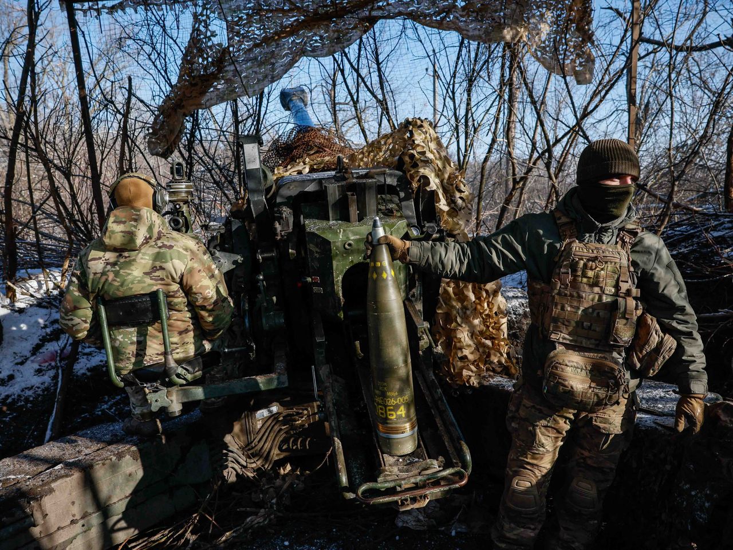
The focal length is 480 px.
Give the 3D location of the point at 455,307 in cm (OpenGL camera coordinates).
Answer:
(79, -29, -426)

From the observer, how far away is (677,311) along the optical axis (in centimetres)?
265

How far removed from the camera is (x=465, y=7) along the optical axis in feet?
17.7

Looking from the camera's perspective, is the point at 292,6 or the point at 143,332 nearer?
the point at 143,332

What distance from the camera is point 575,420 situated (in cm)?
287

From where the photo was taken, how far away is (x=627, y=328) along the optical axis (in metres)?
2.57

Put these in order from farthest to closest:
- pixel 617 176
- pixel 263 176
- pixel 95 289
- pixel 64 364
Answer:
1. pixel 64 364
2. pixel 263 176
3. pixel 95 289
4. pixel 617 176

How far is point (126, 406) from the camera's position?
5039 mm

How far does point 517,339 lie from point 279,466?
2.82 m

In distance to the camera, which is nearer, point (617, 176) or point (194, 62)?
point (617, 176)

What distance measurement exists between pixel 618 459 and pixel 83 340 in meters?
3.48

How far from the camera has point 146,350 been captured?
3236 millimetres

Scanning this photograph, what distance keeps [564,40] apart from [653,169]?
2288 millimetres

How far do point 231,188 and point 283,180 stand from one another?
4537 millimetres

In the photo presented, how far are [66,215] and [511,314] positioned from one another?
565cm

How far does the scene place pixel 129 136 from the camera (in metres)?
6.45

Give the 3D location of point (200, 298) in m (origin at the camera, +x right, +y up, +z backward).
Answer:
(-1.12, -0.16, -3.27)

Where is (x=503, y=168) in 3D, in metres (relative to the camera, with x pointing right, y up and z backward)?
(3.87, 3.03, -13.70)

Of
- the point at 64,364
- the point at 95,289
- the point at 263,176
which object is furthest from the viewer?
the point at 64,364

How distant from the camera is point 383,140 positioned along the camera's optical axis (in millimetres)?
5227

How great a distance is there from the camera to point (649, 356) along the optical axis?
8.69ft

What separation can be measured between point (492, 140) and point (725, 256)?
10.8ft

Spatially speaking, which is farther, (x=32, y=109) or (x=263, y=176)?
(x=32, y=109)
